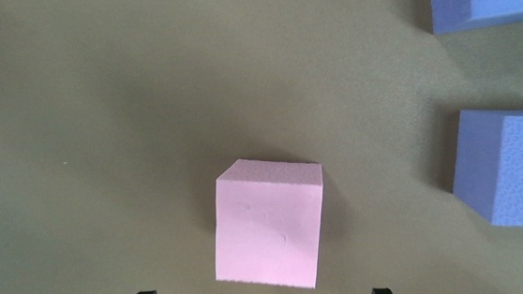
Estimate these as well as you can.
<question>Would a ruler show the pink block seen at (269,200) as wider than 10cm?
[a] Yes
[b] No</question>
<answer>b</answer>
